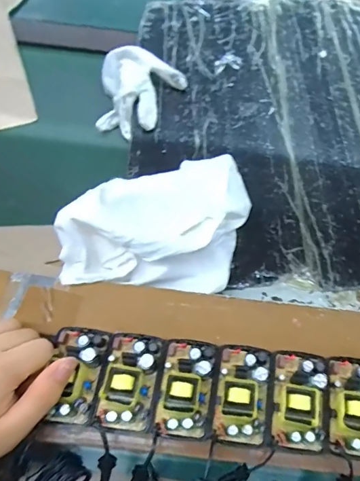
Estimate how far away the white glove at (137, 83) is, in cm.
50.1
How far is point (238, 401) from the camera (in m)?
0.279
